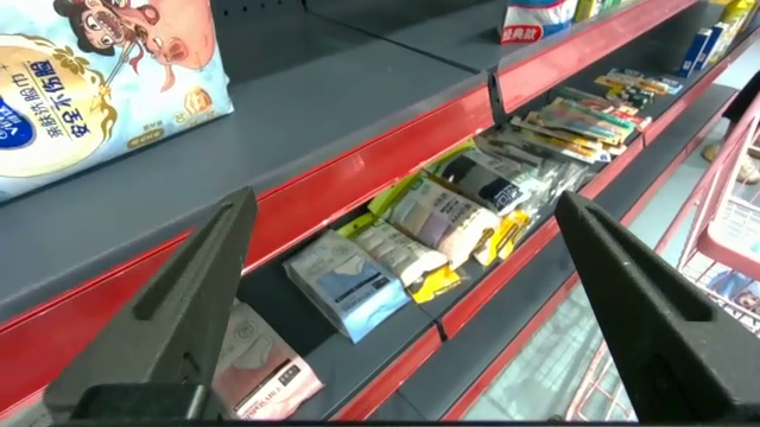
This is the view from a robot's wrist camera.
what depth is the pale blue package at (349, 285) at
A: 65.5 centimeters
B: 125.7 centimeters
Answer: A
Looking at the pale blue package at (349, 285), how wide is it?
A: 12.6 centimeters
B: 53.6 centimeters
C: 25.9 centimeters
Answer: A
